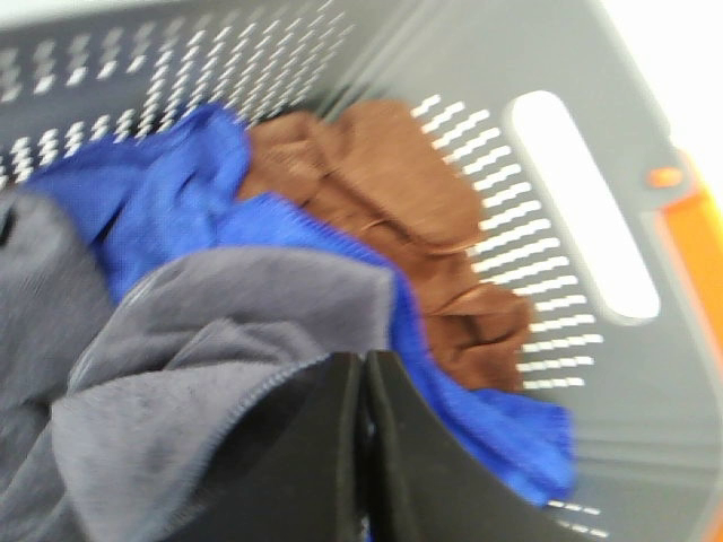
(1) What's the depth of the spot at (288, 448) in this frame?
Solution: 8.0 centimeters or so.
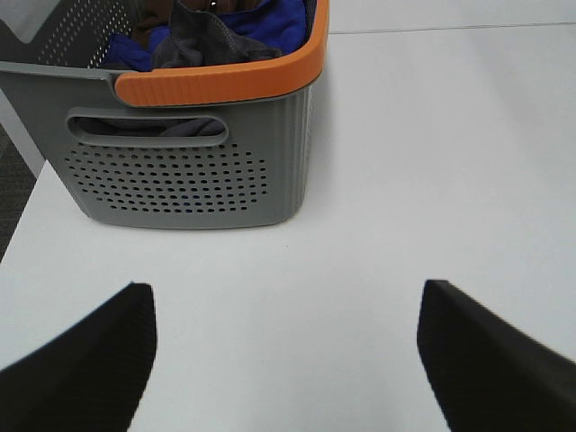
(2) What's the depth of the spot at (176, 255) in this frame?
Solution: 42.8 centimeters or so.
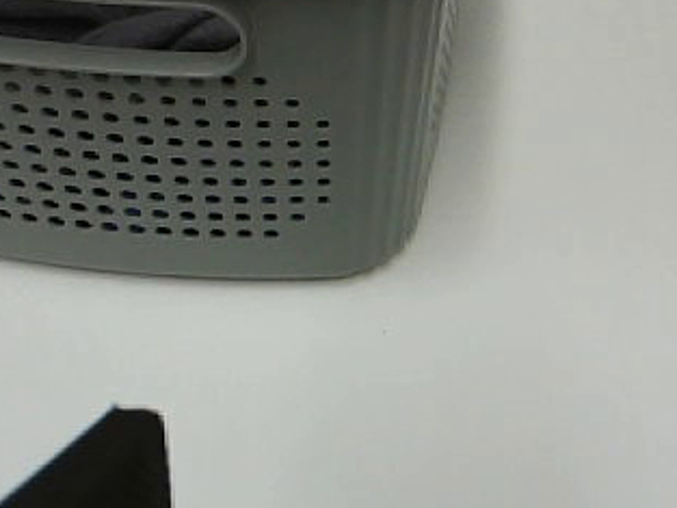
(3) What's the depth of the spot at (392, 126) in this frame?
Solution: 37.5 centimeters or so.
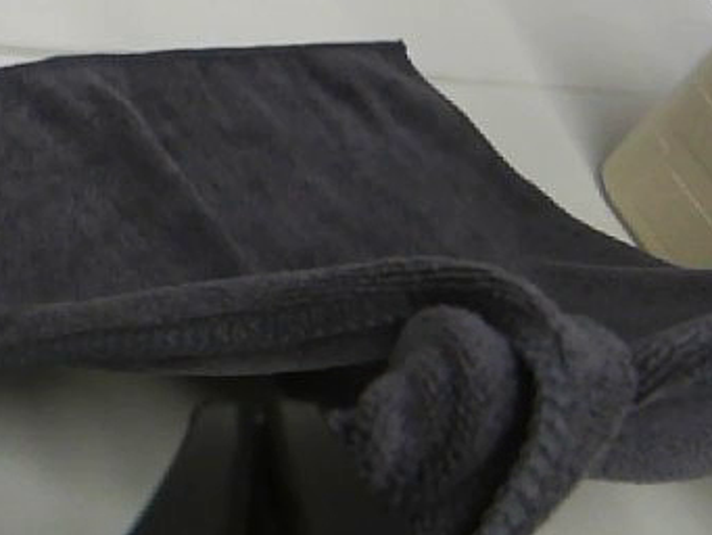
(4) What's the depth of the spot at (527, 3) in this frame?
Solution: 62.9 centimeters or so.
